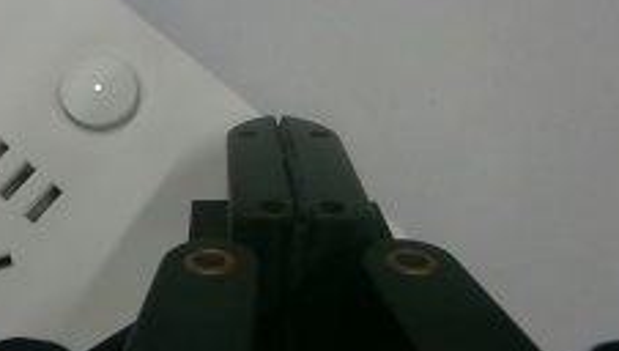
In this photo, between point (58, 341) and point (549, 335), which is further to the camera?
point (549, 335)

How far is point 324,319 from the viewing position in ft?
0.268

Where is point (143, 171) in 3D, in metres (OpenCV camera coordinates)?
(-0.031, -0.001, 0.107)

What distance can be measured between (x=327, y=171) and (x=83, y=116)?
0.047m

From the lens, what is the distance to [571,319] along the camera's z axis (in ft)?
0.495

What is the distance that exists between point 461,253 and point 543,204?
1.00 inches

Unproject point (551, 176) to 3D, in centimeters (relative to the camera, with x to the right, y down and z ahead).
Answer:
(6.0, 0.1, 15.8)

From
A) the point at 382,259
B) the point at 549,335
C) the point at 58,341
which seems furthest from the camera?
the point at 549,335

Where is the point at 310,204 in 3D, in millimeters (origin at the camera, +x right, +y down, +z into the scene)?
(0, 4, 84)

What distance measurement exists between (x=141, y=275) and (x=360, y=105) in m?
0.073

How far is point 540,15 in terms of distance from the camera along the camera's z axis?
0.550 feet

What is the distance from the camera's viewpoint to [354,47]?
0.507ft

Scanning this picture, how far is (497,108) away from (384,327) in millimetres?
104

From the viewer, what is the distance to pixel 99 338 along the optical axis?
9.9 centimetres

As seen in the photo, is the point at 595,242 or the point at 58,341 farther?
the point at 595,242

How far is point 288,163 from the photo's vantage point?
94mm

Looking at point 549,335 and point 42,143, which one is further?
point 549,335

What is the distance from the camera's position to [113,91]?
10.8 cm

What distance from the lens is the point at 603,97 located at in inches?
6.54

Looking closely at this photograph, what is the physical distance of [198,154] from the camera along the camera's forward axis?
11.0cm

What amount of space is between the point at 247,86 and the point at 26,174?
0.061m

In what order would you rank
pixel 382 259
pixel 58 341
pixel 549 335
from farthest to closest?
pixel 549 335 > pixel 58 341 > pixel 382 259

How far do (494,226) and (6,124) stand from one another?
114mm
